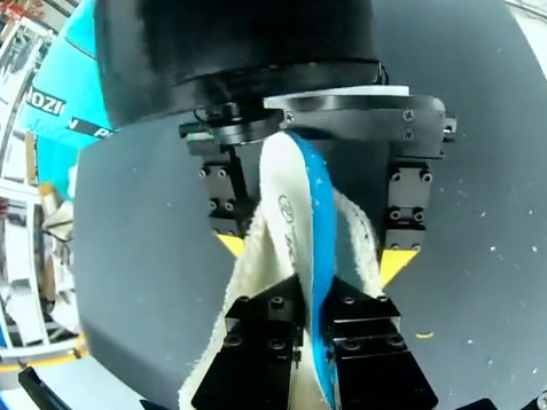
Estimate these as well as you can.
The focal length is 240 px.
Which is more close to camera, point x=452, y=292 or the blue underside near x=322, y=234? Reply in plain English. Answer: The nearer one is the blue underside near x=322, y=234.
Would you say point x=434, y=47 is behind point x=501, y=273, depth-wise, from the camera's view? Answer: yes
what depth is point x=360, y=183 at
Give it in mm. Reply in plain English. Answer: Looks like 155 mm.
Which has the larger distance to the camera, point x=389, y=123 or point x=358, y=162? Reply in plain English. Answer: I'd go with point x=358, y=162.
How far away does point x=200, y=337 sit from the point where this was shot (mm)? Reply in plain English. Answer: About 193 mm.
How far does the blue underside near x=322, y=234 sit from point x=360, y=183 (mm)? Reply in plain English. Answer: My estimate is 82 mm.
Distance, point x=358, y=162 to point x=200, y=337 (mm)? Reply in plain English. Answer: It's about 202 mm.
